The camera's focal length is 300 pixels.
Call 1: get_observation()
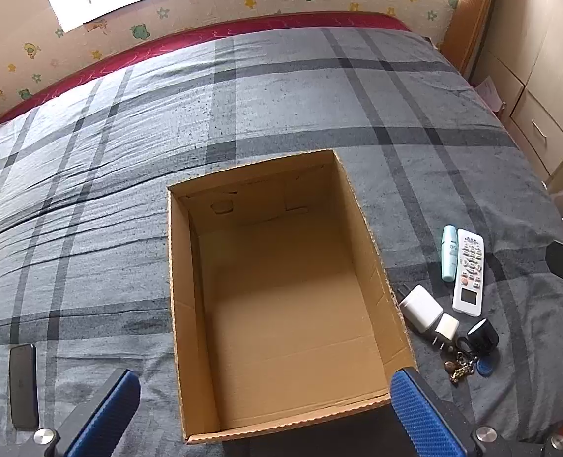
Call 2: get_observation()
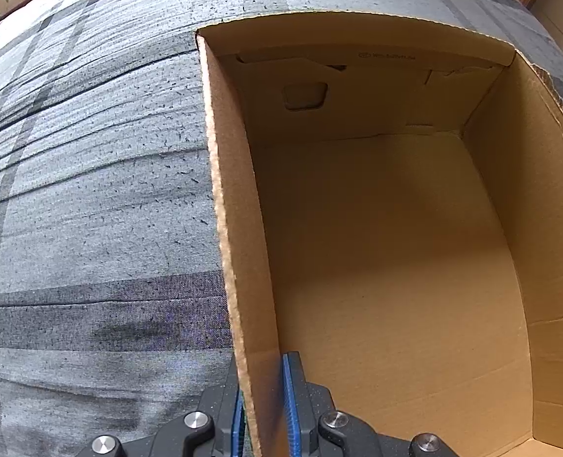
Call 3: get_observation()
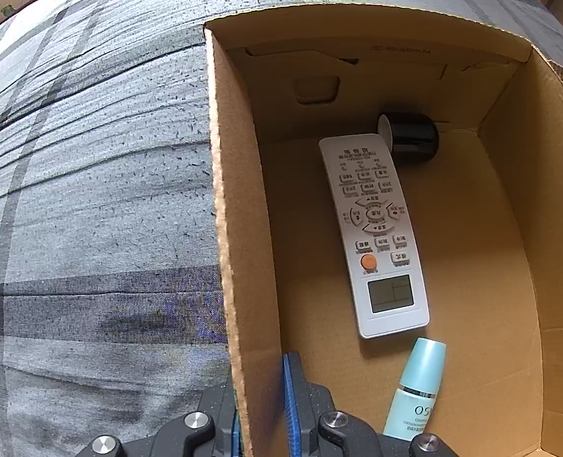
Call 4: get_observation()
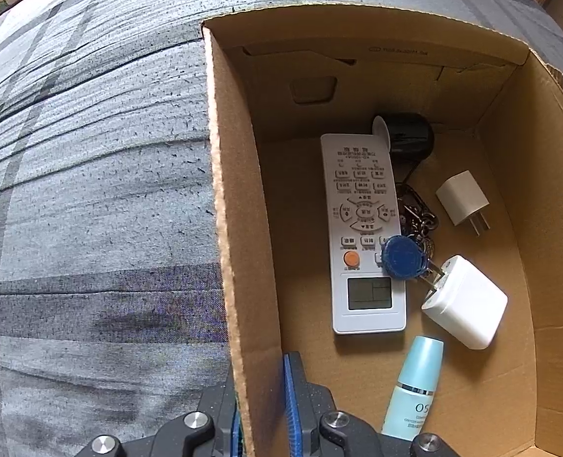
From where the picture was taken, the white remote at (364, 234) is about 18.1 cm away.
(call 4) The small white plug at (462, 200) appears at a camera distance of 18.3 cm.
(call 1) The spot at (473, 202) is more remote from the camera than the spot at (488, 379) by 15.4 cm.
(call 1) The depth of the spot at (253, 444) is 28.3 cm.
